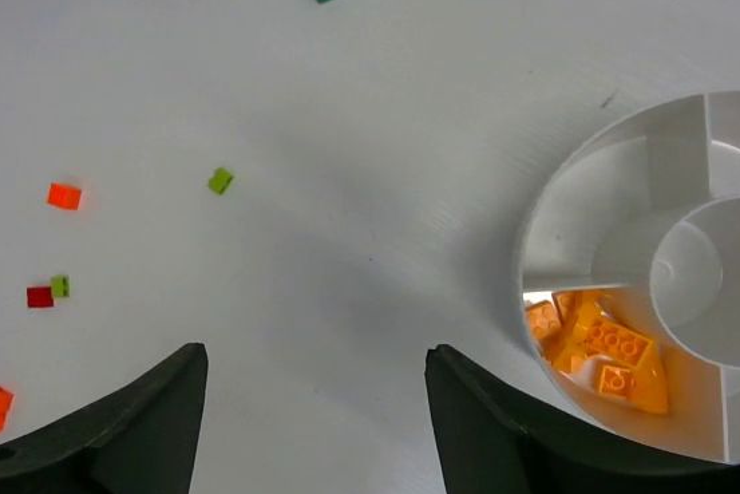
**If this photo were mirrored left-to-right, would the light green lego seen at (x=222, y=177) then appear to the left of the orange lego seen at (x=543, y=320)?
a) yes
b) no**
b

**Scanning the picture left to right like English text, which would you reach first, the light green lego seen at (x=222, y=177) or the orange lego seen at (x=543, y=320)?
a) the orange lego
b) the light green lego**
b

